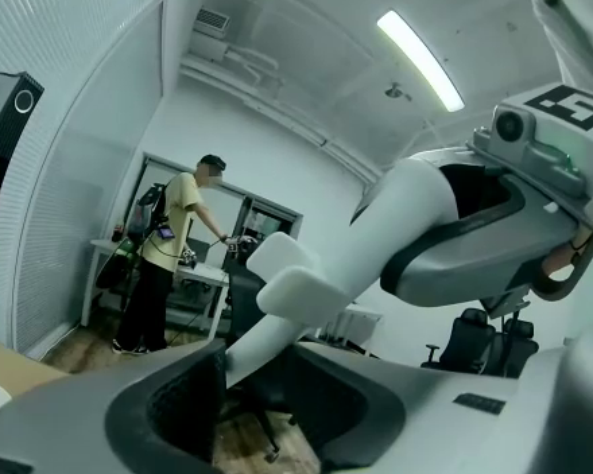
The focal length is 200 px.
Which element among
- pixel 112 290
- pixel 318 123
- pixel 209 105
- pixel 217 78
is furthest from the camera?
pixel 318 123

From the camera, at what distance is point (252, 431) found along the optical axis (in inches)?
37.09

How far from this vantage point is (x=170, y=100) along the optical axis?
197.1 centimetres

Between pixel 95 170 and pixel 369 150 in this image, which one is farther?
pixel 369 150

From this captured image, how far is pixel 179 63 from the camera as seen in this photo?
168.2 cm

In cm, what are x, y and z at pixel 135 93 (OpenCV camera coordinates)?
(-121.6, -117.1, 110.8)

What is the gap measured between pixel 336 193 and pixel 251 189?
151.3 centimetres

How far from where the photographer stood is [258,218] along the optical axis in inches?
113.91

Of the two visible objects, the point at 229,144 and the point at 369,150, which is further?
the point at 369,150

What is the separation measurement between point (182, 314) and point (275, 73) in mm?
3279

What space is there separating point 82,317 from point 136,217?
3.533 ft

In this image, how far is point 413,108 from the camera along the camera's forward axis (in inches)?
102.44

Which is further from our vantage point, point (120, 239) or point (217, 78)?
point (217, 78)

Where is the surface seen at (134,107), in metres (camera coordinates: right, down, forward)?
(-1.296, -1.115, 1.196)

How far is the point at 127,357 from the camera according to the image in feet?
3.501

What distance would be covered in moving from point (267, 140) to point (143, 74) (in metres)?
1.808

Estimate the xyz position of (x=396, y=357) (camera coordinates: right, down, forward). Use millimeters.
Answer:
(1515, 1725, 2628)

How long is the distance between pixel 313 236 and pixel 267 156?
1361mm

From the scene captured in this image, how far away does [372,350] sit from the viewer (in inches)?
116.84

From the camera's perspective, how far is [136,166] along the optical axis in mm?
1788

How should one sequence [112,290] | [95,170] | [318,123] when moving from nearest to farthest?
[95,170] < [112,290] < [318,123]

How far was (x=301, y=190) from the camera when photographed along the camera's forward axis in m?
3.035

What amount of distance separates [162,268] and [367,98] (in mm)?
3342
